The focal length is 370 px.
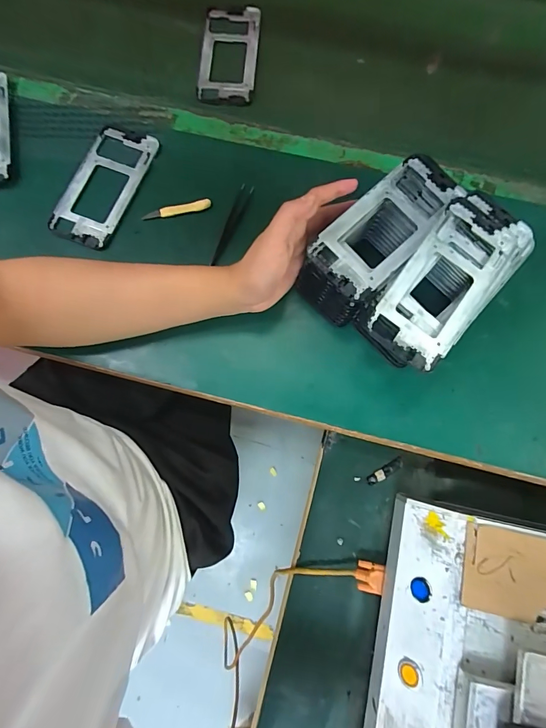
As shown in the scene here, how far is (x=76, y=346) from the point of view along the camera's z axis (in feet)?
1.266

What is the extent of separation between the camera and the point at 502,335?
40.6 cm

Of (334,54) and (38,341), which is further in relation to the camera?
(334,54)

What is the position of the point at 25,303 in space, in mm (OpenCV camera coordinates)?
(-234, -58, 349)

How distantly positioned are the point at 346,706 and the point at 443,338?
1.503ft

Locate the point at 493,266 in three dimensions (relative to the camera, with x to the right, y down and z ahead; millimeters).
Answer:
(204, -91, 342)

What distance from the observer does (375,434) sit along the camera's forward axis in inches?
14.96

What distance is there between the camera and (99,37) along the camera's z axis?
51.5 cm

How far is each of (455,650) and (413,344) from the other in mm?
303

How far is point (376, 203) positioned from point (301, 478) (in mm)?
877

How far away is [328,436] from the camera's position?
1.699ft

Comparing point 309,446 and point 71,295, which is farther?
point 309,446

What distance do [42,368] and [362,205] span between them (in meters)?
0.466

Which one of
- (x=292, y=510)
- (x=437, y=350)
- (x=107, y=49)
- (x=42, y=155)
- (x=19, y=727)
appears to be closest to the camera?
(x=19, y=727)

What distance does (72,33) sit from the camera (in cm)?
52.4

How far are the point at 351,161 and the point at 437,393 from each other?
295 millimetres

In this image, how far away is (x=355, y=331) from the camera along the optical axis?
0.402 m

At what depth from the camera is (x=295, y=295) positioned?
1.340 feet

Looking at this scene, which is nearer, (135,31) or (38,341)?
(38,341)

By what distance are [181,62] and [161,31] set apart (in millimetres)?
63

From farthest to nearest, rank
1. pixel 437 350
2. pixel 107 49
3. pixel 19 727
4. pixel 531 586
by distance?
pixel 107 49
pixel 531 586
pixel 437 350
pixel 19 727

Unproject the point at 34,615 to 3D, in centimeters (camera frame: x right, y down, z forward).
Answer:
(-12.1, 12.8, 19.0)

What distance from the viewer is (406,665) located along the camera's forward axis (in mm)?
383
